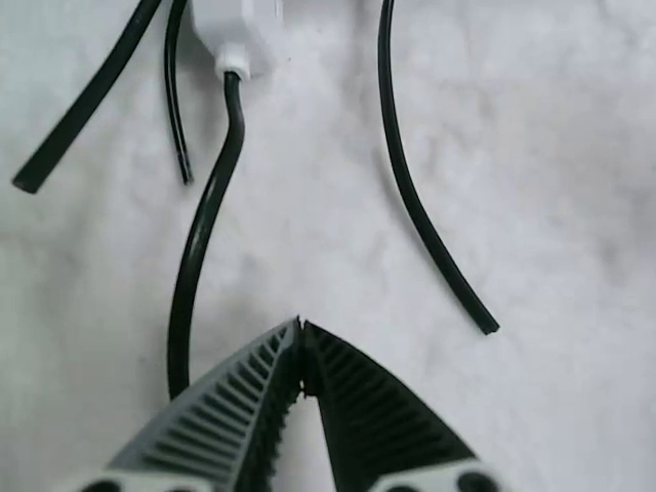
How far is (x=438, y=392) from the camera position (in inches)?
5.29

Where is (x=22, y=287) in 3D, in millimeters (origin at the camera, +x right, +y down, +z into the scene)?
(-99, 13, 149)

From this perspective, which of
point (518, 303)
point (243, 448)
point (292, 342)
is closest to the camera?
point (243, 448)

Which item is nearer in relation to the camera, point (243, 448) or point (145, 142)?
point (243, 448)

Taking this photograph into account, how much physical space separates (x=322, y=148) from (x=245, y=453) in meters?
0.098

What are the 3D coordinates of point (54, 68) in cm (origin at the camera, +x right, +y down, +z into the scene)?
(-9.6, -6.2, 16.2)

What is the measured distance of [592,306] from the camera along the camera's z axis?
0.443ft

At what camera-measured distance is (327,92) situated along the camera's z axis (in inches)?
6.03

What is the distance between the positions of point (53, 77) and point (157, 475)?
14.6cm

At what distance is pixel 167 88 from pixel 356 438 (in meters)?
0.125

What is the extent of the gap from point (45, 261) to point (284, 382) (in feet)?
0.317

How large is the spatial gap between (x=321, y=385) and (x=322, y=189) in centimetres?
6.6

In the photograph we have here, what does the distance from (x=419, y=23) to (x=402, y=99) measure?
28 mm

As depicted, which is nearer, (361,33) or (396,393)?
(396,393)

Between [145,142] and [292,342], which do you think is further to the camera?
[145,142]

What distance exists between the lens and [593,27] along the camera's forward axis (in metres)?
0.150

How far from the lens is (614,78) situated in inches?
5.76

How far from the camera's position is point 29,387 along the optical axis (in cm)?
14.3

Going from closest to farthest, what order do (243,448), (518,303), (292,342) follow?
1. (243,448)
2. (292,342)
3. (518,303)

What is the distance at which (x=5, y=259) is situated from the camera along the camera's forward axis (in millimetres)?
151

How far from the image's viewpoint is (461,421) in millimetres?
132

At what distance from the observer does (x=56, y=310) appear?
0.147 meters

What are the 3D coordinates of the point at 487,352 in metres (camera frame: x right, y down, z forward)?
(0.046, 0.031, 0.135)
